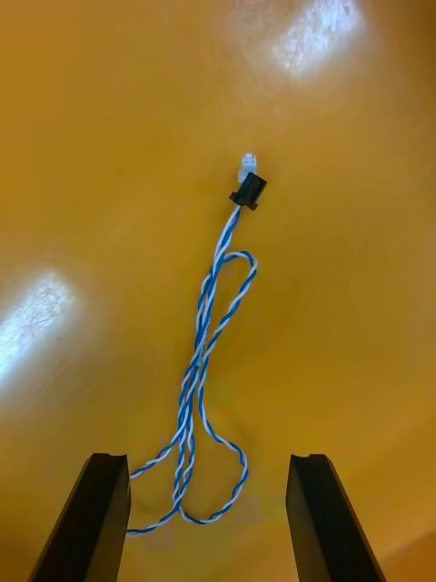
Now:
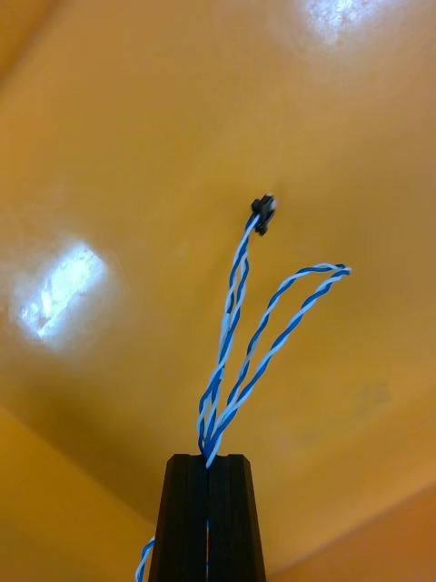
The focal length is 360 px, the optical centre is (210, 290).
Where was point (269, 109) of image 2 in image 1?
[148, 193]
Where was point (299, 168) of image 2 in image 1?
[186, 252]
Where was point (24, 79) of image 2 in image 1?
out of view
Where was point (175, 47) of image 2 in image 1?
[43, 131]
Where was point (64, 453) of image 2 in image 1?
out of view
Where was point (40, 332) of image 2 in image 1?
out of view
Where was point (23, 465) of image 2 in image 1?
out of view
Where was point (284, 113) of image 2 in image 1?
[165, 196]
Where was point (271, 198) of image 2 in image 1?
moved
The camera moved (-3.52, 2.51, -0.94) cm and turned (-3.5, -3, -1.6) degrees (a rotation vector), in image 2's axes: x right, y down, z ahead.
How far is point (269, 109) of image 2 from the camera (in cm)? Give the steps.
Match in image 1: (148, 193)
Lens distortion: small
Without the rotation = (148, 193) rotated by (3.5, 3, 1.6) degrees = (169, 168)
Shift in x = 169 - 269 = -100 px
Pixels from centre = 169 - 210 = -41 px
Depth = (focal length · move right - pixels from centre · move ahead) / shift = (360 · (-3.52) - (-41) · (-0.94)) / (-100) = (-1267.2 - 38.54) / (-100) = -1305.74 / (-100) = 13.1 cm
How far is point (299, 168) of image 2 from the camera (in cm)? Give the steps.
Match in image 1: (186, 252)
Lens distortion: small
Without the rotation = (186, 252) rotated by (3.5, 3, 1.6) degrees = (206, 229)
Shift in x = 206 - 299 = -93 px
Pixels from centre = 206 - 210 = -4 px
Depth = (focal length · move right - pixels from centre · move ahead) / shift = (360 · (-3.52) - (-4) · (-0.94)) / (-93) = (-1267.2 - 3.76) / (-93) = -1270.96 / (-93) = 13.7 cm
